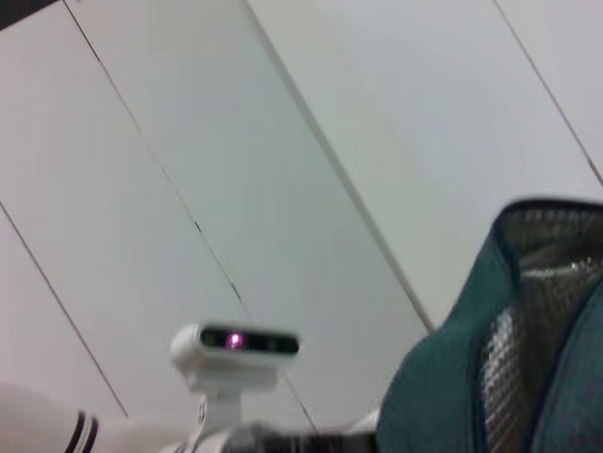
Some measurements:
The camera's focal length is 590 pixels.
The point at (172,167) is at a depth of 1.48m.
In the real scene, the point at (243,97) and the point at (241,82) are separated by 0.04m, point to point.
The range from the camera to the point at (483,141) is 0.83m.
